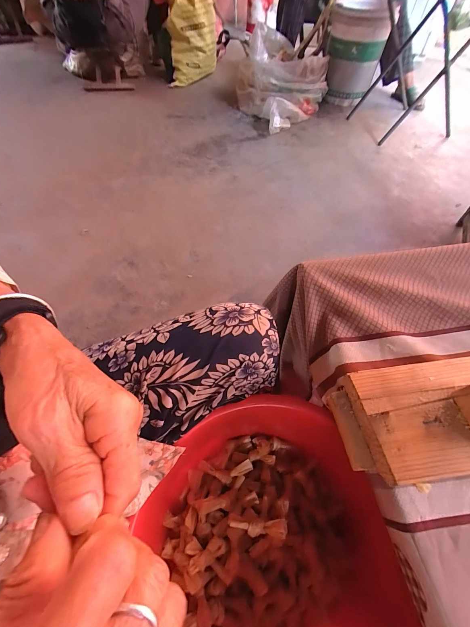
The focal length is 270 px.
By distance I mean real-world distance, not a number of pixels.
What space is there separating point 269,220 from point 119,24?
1553 millimetres

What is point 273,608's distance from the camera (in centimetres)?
35.4

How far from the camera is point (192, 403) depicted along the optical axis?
0.897ft

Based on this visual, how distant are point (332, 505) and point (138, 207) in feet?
3.394

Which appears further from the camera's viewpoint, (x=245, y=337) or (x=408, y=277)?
(x=408, y=277)

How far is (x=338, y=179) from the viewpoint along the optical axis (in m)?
1.092

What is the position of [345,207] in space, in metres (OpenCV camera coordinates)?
(0.430, -0.411, 1.053)

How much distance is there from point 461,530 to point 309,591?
26.4cm

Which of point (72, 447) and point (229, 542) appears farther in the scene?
point (229, 542)

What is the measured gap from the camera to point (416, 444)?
211 millimetres

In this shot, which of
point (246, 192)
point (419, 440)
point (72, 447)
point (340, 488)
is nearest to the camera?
point (72, 447)

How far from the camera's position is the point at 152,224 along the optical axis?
95.6 cm

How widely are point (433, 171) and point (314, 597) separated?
1513 mm

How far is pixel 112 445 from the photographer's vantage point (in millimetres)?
139

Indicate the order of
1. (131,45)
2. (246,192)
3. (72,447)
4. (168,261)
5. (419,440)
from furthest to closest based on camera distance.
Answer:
1. (131,45)
2. (246,192)
3. (168,261)
4. (419,440)
5. (72,447)

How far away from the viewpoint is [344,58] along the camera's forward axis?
129.3 cm

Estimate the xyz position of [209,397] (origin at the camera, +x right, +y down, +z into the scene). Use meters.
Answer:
(-0.026, 0.087, 0.276)

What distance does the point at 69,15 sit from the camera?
1.421 metres

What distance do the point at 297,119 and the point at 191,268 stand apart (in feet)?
3.447

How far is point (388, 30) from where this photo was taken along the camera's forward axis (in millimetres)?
1222

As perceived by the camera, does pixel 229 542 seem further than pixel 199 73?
No

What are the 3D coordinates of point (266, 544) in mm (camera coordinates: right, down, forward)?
(42, 316, 363)

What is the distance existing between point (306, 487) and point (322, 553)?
8.4 centimetres
